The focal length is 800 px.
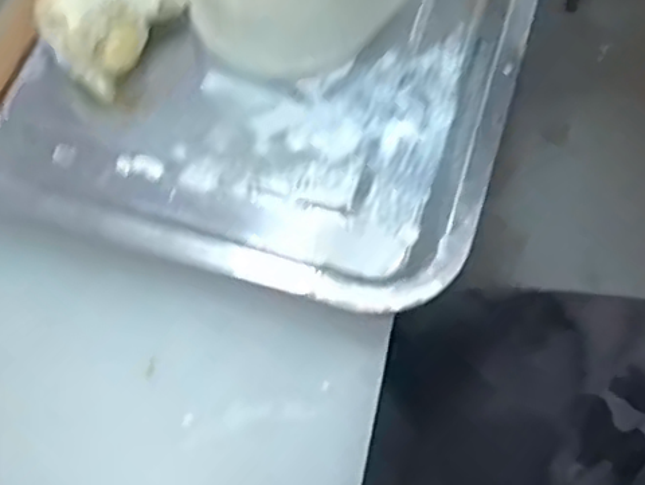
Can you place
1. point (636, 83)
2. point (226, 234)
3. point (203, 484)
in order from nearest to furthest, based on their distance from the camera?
1. point (203, 484)
2. point (226, 234)
3. point (636, 83)

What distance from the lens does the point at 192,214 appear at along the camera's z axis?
373 mm

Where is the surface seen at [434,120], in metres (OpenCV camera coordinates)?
(0.054, -0.059, 0.399)

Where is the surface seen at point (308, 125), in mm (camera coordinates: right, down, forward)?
(-7, -56, 395)

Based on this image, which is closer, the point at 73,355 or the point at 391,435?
the point at 73,355

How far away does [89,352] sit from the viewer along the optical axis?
1.124ft

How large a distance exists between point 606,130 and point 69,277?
3.716ft

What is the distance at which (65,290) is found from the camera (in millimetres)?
351

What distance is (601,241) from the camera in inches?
50.05

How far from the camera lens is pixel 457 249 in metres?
0.344

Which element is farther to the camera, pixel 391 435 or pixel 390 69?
pixel 391 435

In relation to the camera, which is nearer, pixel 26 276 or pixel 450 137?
pixel 26 276

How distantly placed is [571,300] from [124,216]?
28.4cm

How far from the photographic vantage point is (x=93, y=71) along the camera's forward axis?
1.276 ft

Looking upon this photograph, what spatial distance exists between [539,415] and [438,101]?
180mm

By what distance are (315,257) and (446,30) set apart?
0.465 feet

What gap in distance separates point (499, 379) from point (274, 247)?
177mm

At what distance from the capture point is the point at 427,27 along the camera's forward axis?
422mm

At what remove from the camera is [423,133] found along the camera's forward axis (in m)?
0.396

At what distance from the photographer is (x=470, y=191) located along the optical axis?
359mm

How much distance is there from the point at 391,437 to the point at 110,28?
10.69 inches

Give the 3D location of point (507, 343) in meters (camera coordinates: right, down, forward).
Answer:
(0.110, 0.060, 0.481)

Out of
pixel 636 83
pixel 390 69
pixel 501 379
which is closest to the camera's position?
pixel 390 69
